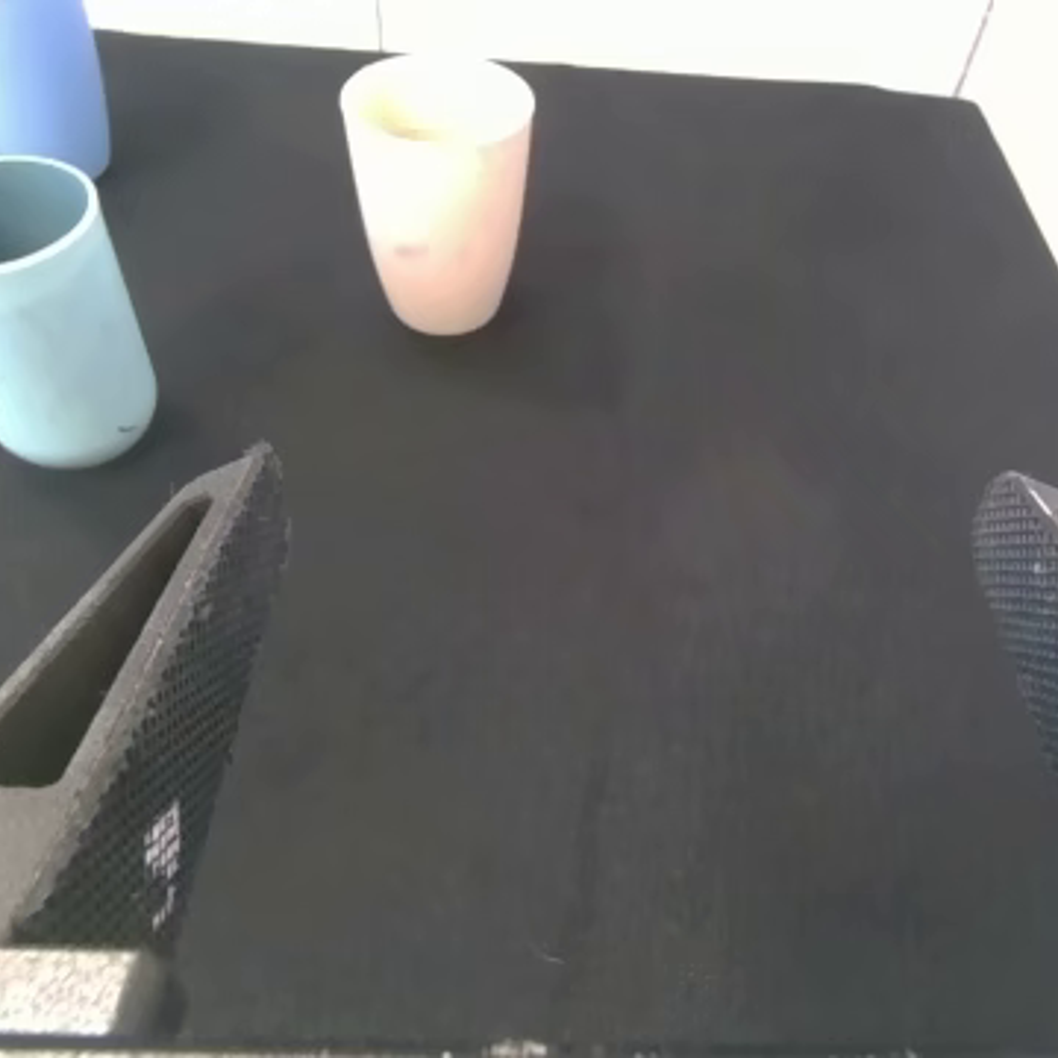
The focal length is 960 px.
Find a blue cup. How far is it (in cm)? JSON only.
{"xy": [16, 72], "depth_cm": 45.1}
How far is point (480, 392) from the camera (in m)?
0.429
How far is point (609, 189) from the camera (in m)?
0.545
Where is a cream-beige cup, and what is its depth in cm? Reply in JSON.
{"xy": [436, 192], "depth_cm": 38.4}
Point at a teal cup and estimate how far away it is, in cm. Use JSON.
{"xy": [19, 310], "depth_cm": 31.9}
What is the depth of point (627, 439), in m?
0.414
